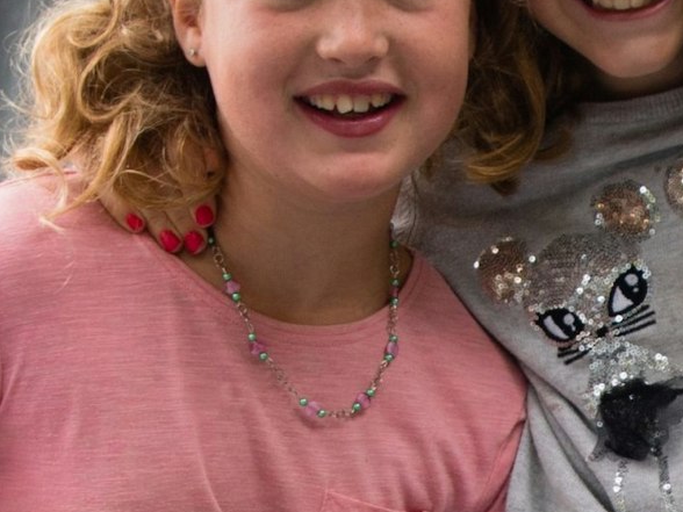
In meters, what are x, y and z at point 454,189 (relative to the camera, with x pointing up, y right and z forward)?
(0.08, 0.13, 2.24)

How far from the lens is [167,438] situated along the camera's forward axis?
1.99m

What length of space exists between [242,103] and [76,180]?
9.2 inches

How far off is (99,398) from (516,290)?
47cm

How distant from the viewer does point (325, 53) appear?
1.88 meters

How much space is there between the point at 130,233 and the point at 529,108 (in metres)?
0.46

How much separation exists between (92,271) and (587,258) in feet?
1.72

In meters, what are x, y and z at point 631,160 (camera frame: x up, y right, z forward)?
(0.11, 0.32, 2.15)

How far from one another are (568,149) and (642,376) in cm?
29

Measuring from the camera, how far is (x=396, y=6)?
1.93 m

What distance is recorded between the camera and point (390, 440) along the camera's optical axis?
2.07m

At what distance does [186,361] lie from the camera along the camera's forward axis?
2.03 meters

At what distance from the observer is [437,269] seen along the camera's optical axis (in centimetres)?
223

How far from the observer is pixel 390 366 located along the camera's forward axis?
6.89ft

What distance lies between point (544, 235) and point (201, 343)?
1.31 ft

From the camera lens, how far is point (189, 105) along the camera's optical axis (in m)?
2.10

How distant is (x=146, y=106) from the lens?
6.76 ft

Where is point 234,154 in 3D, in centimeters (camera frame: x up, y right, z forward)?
(11, -11, 210)
